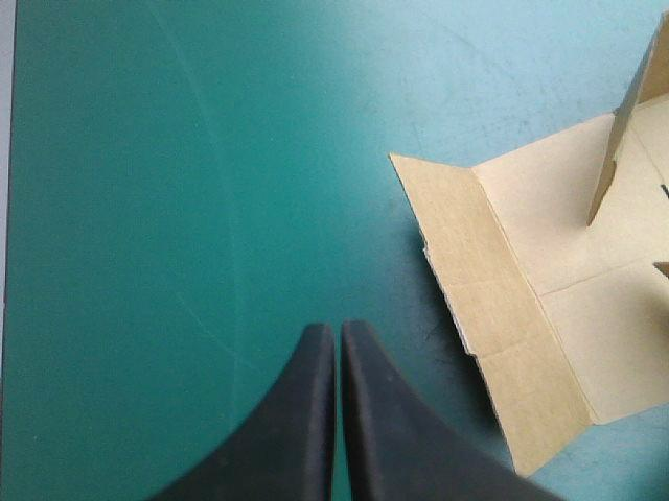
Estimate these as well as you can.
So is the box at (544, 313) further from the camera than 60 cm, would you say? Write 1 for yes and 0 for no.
0
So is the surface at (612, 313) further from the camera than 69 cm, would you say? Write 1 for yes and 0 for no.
0
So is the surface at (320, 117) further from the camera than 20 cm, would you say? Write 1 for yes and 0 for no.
1
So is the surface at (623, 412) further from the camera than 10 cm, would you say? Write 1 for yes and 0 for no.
1
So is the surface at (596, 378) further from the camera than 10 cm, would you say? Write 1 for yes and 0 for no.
1
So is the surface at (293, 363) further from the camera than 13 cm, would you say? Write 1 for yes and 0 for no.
0
